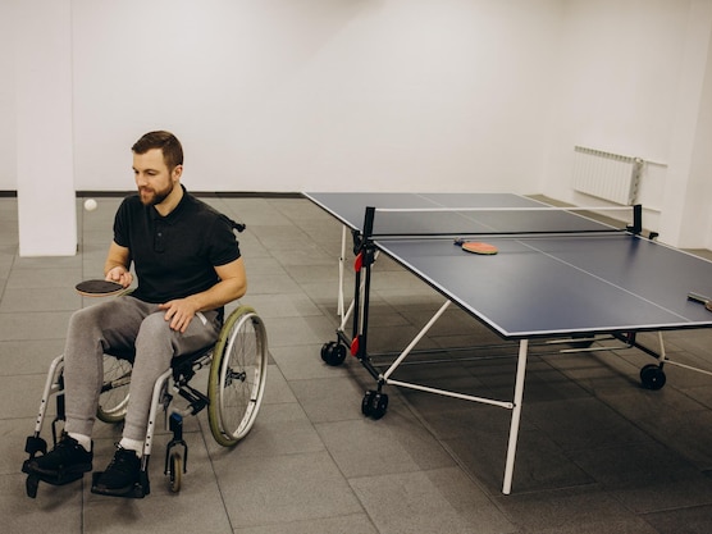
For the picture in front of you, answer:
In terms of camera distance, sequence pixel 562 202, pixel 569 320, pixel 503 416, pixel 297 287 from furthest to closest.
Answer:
pixel 562 202
pixel 297 287
pixel 503 416
pixel 569 320

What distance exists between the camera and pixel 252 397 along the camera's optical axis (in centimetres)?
310

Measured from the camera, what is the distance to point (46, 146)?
16.8 feet

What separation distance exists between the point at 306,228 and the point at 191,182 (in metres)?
1.71

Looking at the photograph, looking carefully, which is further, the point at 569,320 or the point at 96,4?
the point at 96,4

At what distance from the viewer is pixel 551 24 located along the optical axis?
28.5 ft

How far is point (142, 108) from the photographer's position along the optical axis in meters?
7.51

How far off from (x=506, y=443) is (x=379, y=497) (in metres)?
0.67

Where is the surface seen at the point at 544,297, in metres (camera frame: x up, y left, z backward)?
(-0.11, -0.67, -2.84)

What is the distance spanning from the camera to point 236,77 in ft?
25.5

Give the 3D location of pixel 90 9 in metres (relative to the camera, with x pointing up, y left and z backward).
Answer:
(2.32, 2.40, -7.16)

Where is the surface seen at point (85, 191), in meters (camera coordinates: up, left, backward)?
(0.72, 2.57, -7.55)

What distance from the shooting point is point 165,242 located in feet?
8.89

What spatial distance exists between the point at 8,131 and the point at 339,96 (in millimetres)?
3181

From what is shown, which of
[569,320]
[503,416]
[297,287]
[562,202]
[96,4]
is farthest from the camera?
[562,202]

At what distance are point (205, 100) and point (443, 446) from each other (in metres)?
5.49

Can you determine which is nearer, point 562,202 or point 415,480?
point 415,480

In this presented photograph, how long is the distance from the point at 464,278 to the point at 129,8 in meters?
5.47

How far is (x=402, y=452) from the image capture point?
9.82ft

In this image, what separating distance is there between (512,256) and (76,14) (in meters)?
5.36

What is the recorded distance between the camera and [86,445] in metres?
2.50

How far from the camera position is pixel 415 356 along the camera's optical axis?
3929 millimetres

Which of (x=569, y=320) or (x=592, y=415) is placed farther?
(x=592, y=415)
